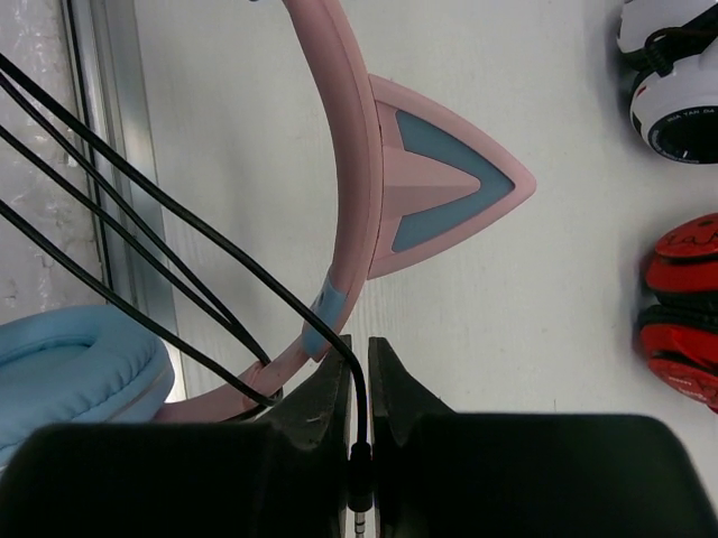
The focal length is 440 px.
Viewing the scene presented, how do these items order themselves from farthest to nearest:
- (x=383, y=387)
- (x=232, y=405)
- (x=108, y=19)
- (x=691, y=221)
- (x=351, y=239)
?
(x=691, y=221)
(x=108, y=19)
(x=232, y=405)
(x=351, y=239)
(x=383, y=387)

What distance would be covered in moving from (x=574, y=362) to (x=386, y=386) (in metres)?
0.303

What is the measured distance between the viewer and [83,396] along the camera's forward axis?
12.6 cm

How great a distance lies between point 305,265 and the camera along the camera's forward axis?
299mm

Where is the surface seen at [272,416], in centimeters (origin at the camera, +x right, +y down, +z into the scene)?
(-1.7, 2.6, 8.1)

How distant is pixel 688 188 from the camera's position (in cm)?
36.2

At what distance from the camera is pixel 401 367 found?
0.364 feet

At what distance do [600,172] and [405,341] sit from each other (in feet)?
0.670

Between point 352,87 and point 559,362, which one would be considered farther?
point 559,362

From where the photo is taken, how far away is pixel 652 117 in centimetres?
30.4

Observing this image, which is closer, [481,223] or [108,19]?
[481,223]

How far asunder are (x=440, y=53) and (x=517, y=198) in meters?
0.238

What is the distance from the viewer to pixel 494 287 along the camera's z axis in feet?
1.081

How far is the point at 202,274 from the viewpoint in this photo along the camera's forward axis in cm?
28.5

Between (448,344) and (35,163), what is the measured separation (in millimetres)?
290

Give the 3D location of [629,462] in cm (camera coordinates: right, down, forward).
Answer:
(1.9, 1.4, 3.2)

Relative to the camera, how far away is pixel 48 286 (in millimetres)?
262

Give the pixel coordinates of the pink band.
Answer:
(357, 135)
